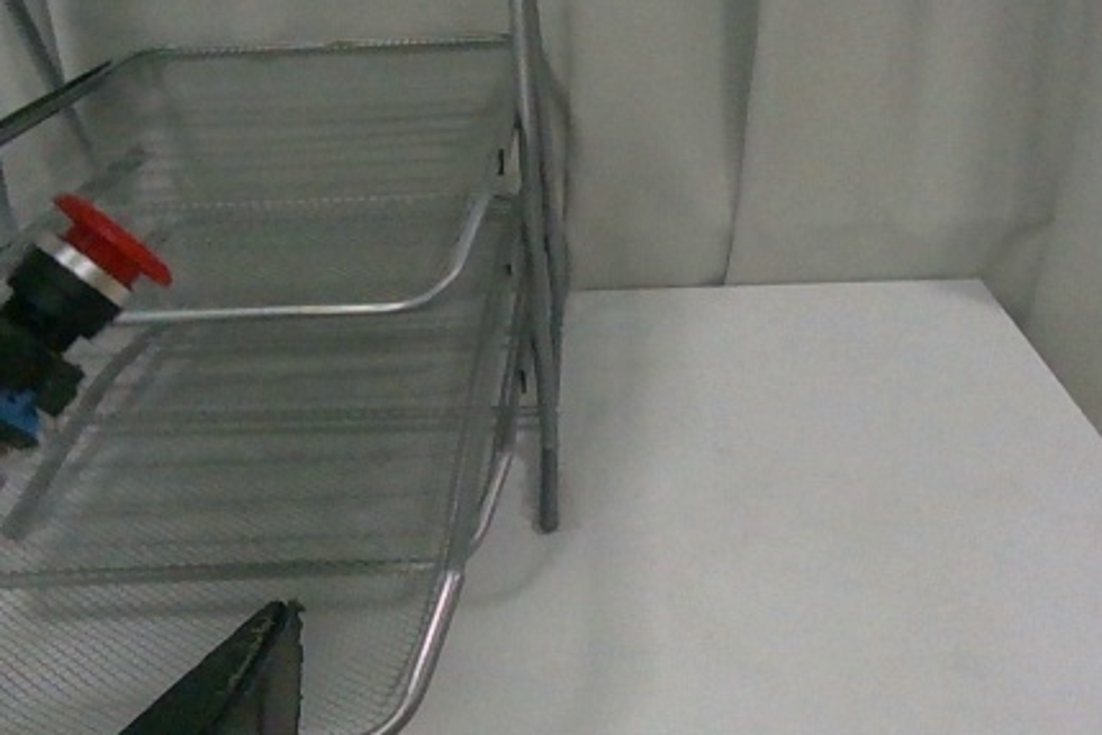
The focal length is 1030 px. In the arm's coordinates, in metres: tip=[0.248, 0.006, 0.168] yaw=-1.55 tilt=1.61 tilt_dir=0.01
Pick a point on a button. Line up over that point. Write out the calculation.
Button: at (80, 263)
Spot straight below the gripper: below the image
Offset right in the image ≈ -0.142 m
Offset up in the image ≈ 0.170 m
Image right, in the arm's axes = (cos(yaw), sin(yaw)) = (cos(-1.55), sin(-1.55)) = (0.021, -1.000)
Image up, in the arm's axes = (-sin(yaw), cos(yaw)) = (1.000, 0.021)
Move = offset right × image right + offset up × image up = -0.142 × (0.021, -1.000) + 0.170 × (1.000, 0.021) = (0.167, 0.146) m
Goal = tip + move = (0.248, 0.006) + (0.167, 0.146) = (0.415, 0.152) m
Length of the move = √(0.167² + 0.146²) = 0.222 m
Already lined up (within 0.02 m)? 0.222 ≥ 0.02, so no
